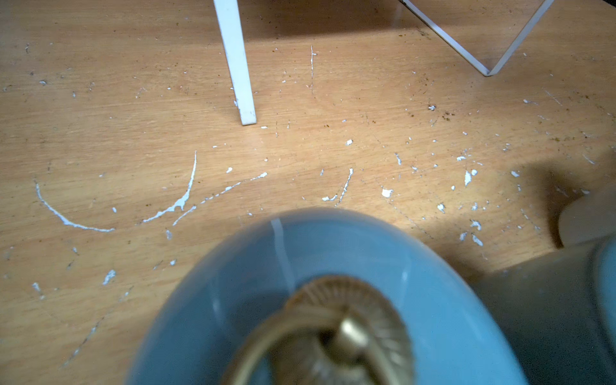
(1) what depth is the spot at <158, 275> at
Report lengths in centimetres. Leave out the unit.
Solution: 12.1
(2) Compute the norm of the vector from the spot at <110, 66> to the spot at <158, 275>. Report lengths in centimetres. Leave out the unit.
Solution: 20.2
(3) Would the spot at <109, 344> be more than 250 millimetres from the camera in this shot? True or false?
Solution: false
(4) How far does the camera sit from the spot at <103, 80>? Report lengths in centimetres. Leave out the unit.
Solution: 19.1
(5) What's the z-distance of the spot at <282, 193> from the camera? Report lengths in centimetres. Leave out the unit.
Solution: 15.3
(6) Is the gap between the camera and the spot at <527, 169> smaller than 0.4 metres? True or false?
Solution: true
